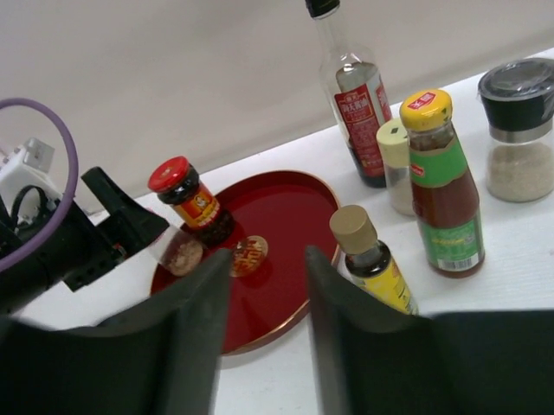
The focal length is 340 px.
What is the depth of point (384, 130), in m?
0.366
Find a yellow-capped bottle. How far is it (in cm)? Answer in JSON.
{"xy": [437, 181], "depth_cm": 25.4}
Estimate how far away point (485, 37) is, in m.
0.519
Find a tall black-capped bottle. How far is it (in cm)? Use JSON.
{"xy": [351, 86], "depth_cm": 36.2}
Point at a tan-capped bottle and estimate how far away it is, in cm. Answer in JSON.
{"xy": [368, 246], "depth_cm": 24.4}
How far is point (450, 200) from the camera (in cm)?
26.2
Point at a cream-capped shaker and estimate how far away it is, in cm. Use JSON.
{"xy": [396, 164], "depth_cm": 36.2}
